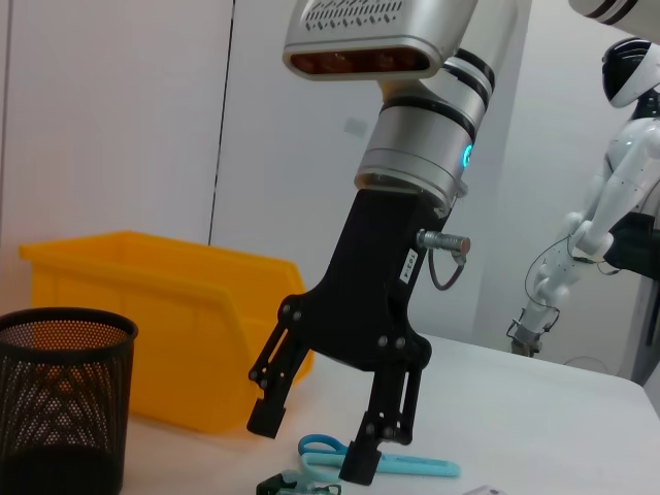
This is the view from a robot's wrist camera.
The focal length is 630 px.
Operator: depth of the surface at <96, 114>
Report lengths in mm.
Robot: 651 millimeters
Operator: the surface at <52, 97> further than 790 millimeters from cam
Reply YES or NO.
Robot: NO
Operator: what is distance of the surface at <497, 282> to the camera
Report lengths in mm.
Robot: 2388 millimeters
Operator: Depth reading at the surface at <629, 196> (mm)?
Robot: 1760 millimeters
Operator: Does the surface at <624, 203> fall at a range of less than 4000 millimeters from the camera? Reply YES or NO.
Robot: YES
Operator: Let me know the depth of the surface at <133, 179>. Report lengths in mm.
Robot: 735 millimeters
